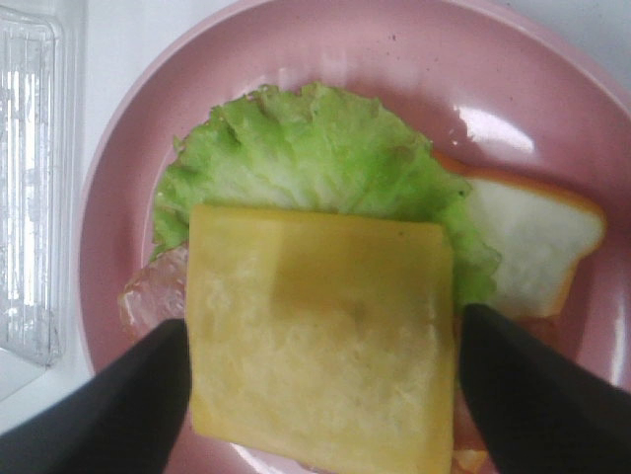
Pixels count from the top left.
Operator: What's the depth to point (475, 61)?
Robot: Estimated at 0.137 metres.
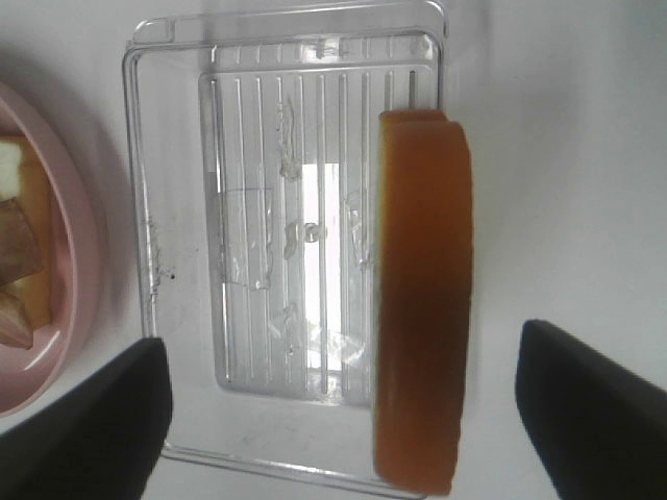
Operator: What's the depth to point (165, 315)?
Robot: Estimated at 0.299 metres.
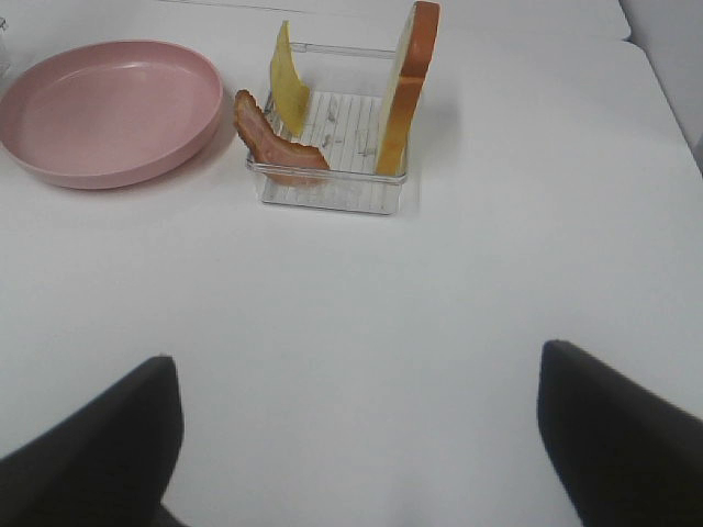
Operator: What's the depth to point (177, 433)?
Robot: Estimated at 0.116 metres.
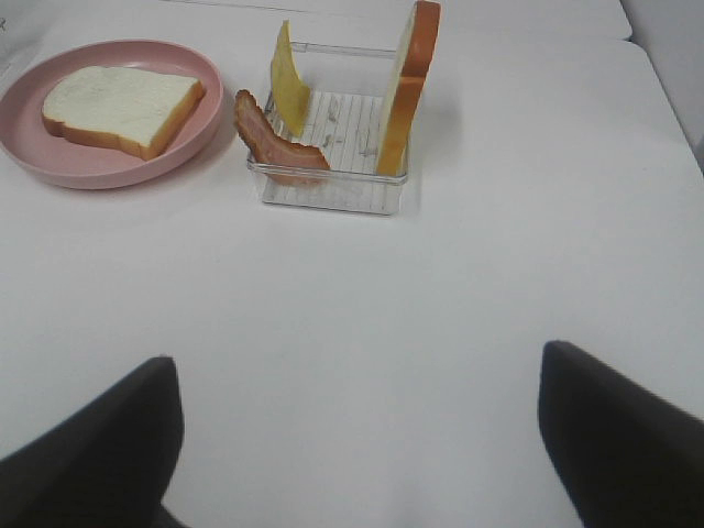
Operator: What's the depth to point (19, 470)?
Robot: Estimated at 0.076 metres.
